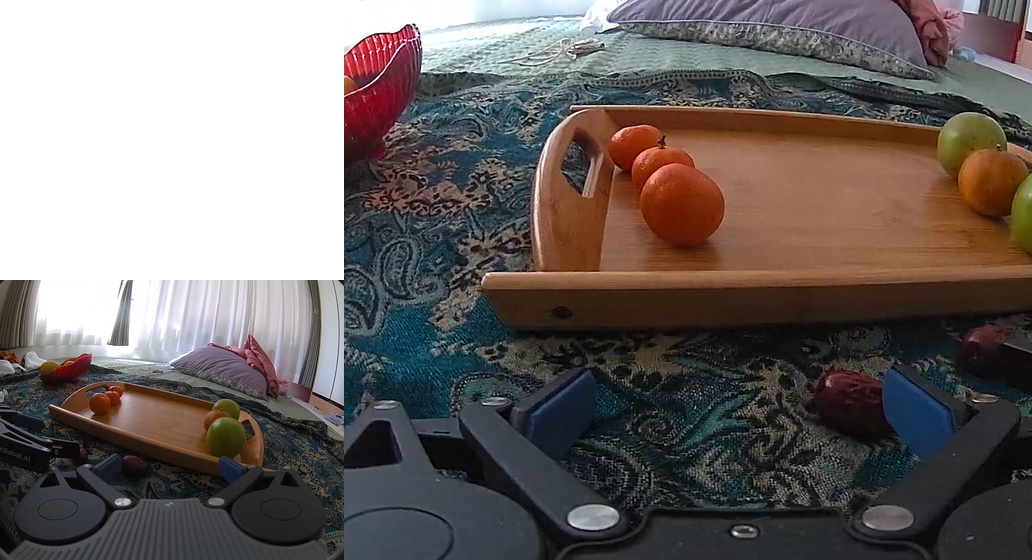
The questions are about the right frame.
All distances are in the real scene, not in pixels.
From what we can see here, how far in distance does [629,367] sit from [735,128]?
0.274m

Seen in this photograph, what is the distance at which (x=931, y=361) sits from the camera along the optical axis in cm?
18.7

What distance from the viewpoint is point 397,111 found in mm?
344

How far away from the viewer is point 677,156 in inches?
10.70

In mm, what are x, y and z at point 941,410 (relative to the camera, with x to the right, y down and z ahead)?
(56, 30, 99)

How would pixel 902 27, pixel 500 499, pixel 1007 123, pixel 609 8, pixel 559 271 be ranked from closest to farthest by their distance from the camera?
pixel 500 499 < pixel 559 271 < pixel 1007 123 < pixel 902 27 < pixel 609 8

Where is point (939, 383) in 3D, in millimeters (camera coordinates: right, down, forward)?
(96, 41, 174)

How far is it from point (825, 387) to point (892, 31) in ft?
3.001

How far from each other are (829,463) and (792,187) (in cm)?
20.2

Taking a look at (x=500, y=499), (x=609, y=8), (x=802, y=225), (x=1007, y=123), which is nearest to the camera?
(x=500, y=499)

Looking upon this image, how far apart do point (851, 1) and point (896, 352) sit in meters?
0.923

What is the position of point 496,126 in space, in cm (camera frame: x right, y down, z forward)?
(-17.5, -13.5, 41.6)

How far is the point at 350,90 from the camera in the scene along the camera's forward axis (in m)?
0.356

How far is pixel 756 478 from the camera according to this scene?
0.143m

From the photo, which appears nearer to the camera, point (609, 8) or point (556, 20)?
point (609, 8)

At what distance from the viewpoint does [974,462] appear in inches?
2.71

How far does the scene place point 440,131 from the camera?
15.84 inches

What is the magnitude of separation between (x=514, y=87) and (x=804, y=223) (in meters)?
0.443

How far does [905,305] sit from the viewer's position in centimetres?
20.1

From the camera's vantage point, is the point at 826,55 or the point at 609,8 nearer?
the point at 826,55

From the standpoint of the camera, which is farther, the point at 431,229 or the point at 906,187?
the point at 906,187

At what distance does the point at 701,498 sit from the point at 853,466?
49 mm

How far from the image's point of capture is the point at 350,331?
0.183 meters
